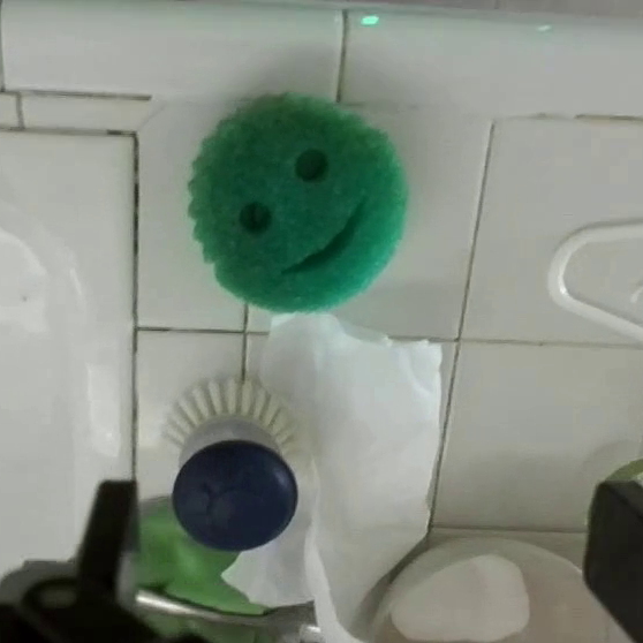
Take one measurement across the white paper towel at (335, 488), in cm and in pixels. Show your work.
Actual size ≈ 14.2 cm
Edges: (315, 609), (362, 331)
Size in pixels = √((362 − 315)² + (609 − 331)²) = 282 px
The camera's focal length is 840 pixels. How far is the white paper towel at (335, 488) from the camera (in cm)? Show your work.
Depth = focal length × actual size ÷ size in pixels = 840 × 14.2 ÷ 282 = 42.3 cm
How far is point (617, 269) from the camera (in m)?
0.427
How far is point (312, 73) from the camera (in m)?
0.387
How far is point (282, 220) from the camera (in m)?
0.375
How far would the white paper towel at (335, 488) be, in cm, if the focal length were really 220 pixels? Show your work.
Depth = focal length × actual size ÷ size in pixels = 220 × 14.2 ÷ 282 = 11.1 cm
